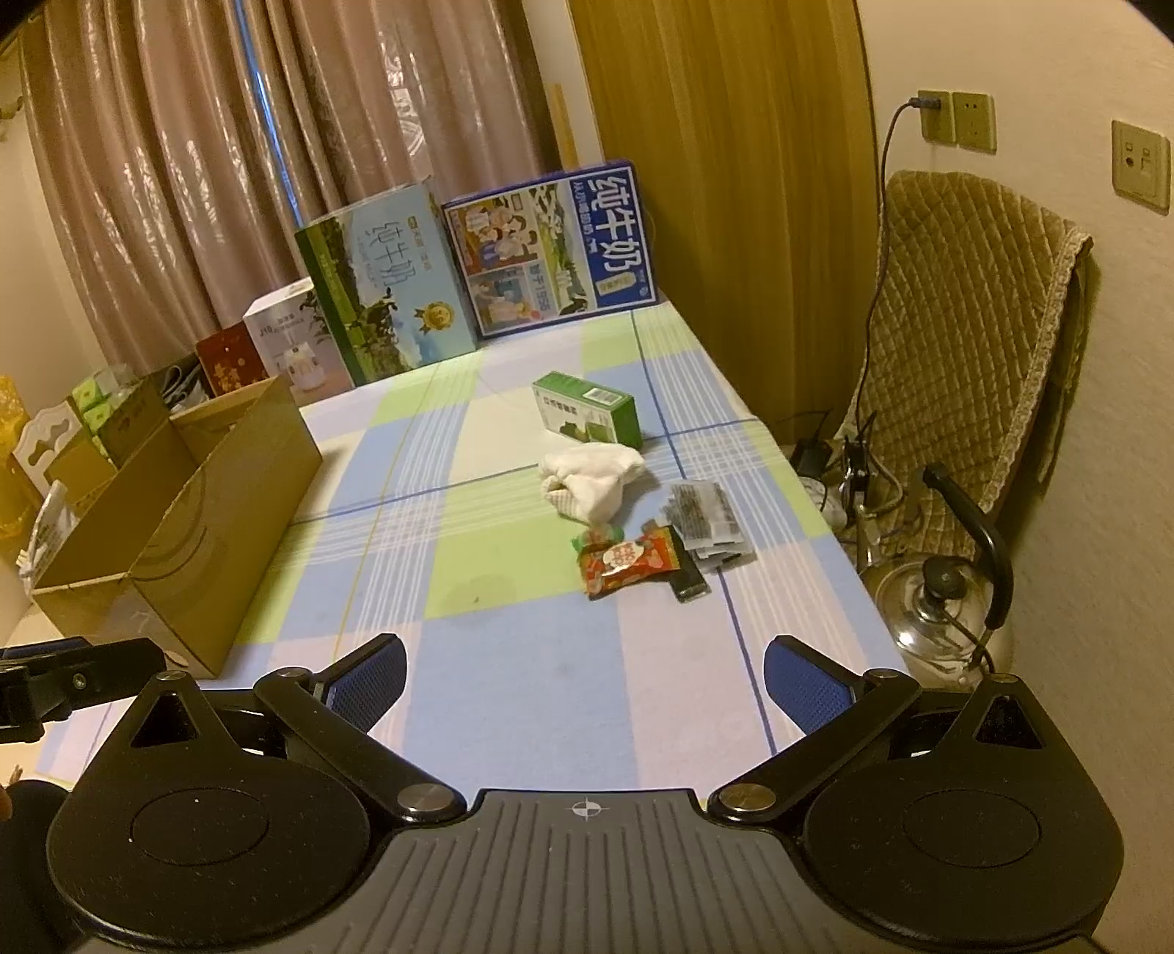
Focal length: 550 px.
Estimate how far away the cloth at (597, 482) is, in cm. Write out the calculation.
Real span ~ 8.0 cm
Endpoints: (542, 492), (637, 476)
Apparent span = sqrt((637 - 542)**2 + (492 - 476)**2) = 96 px
Depth = focal length * real span / apparent span = 550 * 8.0 / 96 = 45.8 cm
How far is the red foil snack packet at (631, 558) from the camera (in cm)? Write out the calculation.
Real span ~ 6.9 cm
Endpoints: (582, 575), (672, 545)
Apparent span = sqrt((672 - 582)**2 + (575 - 545)**2) = 95 px
Depth = focal length * real span / apparent span = 550 * 6.9 / 95 = 39.9 cm
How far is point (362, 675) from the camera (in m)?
0.099
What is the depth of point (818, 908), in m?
0.038
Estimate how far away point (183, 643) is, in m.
0.355
